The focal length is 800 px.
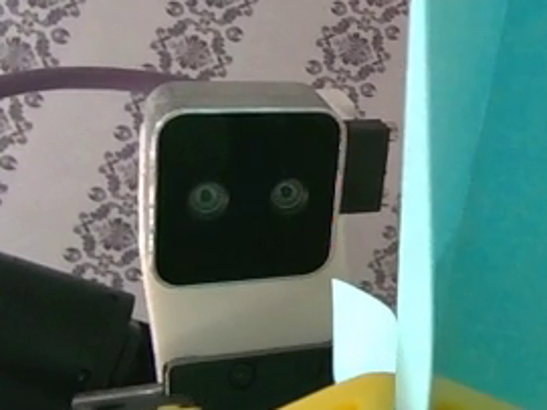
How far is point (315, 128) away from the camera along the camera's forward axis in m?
0.17

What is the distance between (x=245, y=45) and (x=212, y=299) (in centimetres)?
56.6

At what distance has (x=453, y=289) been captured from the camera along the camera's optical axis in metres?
0.16

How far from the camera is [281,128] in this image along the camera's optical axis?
16.9cm

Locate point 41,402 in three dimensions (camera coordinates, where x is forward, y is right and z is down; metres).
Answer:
(0.238, -0.063, 0.054)

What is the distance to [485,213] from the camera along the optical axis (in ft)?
0.54

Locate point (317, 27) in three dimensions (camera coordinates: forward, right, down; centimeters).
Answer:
(72.5, 4.1, -16.4)

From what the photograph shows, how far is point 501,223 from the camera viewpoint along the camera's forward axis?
0.539 ft

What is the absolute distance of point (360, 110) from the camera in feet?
2.45

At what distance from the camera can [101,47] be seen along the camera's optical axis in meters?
0.72

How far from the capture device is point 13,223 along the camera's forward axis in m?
0.76

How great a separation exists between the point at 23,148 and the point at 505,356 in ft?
2.11

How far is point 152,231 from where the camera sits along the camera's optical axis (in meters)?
0.17

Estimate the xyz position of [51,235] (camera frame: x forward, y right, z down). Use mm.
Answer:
(760, -196, 25)
